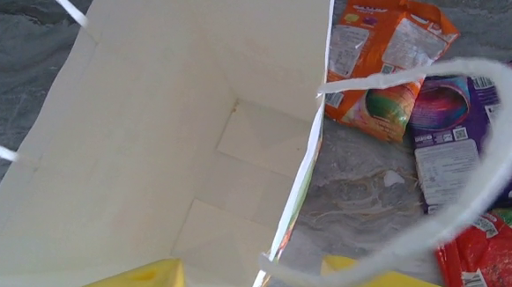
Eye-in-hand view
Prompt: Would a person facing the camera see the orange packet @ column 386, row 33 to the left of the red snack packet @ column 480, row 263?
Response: No.

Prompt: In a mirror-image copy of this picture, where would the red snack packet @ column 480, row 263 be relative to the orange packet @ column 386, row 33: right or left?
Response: Left.

